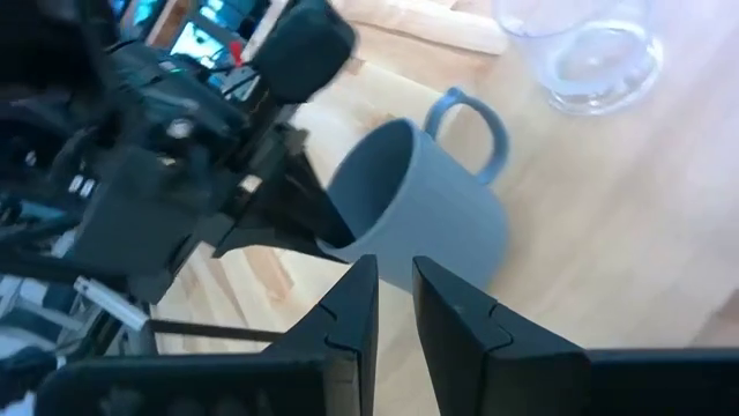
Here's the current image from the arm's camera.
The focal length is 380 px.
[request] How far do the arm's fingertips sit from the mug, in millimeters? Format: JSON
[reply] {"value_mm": 75}
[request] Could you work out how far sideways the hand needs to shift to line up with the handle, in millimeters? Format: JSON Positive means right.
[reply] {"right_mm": 38}
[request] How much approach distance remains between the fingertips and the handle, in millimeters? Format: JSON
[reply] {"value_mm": 123}
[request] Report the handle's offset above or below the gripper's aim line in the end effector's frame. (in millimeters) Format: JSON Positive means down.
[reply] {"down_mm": -39}
